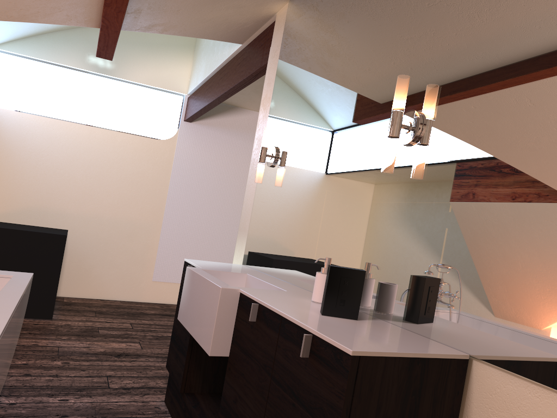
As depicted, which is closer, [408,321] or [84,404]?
[408,321]

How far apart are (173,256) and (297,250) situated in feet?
12.3

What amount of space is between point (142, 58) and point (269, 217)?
3.77 m

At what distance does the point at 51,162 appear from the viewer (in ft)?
17.2

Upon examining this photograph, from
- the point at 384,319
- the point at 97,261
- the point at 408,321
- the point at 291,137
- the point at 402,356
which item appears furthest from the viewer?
the point at 97,261

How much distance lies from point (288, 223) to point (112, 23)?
1.40 meters

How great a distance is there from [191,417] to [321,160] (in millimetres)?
1375

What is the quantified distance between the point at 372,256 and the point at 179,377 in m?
1.35

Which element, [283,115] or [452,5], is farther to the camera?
[283,115]

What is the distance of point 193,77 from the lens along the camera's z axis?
5.62 m

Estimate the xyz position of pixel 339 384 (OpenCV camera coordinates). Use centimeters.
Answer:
(15, 38, 116)

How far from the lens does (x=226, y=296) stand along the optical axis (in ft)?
6.12

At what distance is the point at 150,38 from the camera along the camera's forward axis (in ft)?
18.4

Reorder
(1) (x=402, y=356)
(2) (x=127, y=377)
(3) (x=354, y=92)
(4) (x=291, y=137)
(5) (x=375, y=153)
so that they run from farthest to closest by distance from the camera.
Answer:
(2) (x=127, y=377) → (4) (x=291, y=137) → (3) (x=354, y=92) → (5) (x=375, y=153) → (1) (x=402, y=356)

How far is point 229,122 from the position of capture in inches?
236

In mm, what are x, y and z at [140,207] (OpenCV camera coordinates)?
(-1614, -241, 5620)

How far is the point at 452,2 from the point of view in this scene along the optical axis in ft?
5.22

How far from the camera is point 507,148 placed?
4.15 feet

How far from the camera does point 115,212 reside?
5515 mm

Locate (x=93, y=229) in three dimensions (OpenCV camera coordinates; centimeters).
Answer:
(-209, 1, 544)

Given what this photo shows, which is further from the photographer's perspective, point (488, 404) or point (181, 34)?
point (181, 34)

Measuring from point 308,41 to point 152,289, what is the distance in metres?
3.94

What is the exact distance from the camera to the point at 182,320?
2.33 m
